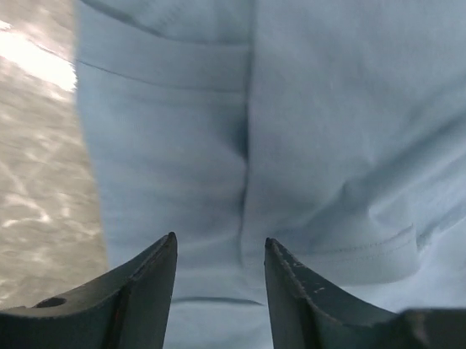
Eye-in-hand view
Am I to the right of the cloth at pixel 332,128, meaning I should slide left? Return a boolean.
false
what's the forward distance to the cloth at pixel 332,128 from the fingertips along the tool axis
around 61 millimetres
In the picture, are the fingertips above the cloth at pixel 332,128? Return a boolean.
false
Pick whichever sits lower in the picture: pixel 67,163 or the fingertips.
the fingertips
